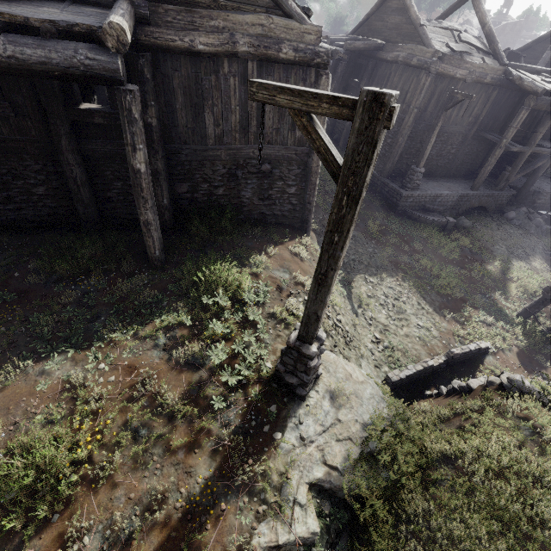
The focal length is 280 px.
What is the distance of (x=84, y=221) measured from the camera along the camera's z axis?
8203 mm

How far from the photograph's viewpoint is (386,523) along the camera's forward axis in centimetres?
420

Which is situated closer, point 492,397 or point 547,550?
point 547,550

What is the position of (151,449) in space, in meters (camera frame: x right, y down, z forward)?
(-1.88, 2.66, 4.20)

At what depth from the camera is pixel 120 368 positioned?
5.12 m

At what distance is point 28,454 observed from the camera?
153 inches

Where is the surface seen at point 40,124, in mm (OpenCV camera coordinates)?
(-5789, -3715, 6773)

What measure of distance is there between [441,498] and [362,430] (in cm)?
135

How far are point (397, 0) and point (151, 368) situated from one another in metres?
21.2

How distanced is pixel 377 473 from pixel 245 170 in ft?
27.1

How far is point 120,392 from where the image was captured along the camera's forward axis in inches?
189

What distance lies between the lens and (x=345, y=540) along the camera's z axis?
170 inches

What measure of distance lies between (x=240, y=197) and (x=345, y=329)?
5.42 m

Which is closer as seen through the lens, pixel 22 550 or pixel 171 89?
pixel 22 550

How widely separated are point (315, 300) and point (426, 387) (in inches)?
270

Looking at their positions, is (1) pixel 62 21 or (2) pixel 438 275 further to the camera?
(2) pixel 438 275

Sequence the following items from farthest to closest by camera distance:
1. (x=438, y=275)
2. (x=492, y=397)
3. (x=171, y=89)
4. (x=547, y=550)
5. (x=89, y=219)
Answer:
1. (x=438, y=275)
2. (x=89, y=219)
3. (x=171, y=89)
4. (x=492, y=397)
5. (x=547, y=550)

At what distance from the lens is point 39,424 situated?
4.29 m

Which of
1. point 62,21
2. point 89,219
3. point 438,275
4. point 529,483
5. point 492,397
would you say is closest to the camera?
point 529,483

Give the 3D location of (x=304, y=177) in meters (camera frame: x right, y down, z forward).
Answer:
(0.98, -3.32, 9.36)

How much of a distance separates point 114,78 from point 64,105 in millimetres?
2700

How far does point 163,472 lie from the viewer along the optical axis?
401cm

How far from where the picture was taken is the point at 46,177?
296 inches
